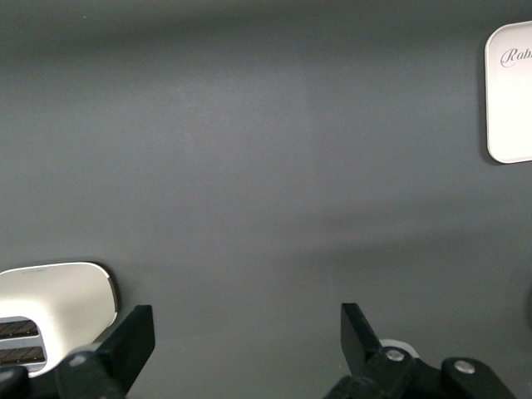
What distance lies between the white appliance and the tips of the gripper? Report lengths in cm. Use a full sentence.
The white appliance sits 43.9 centimeters from the gripper's fingertips.

